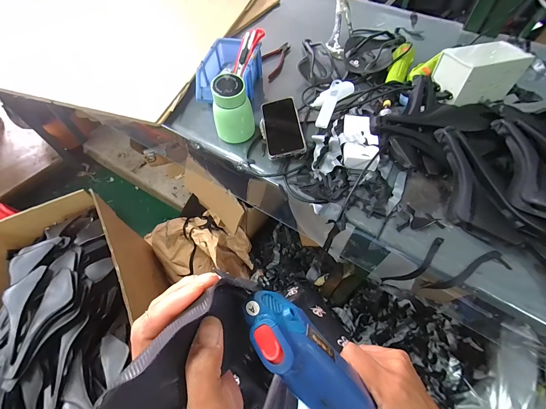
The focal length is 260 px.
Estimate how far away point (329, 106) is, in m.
0.572
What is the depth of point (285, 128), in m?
0.552
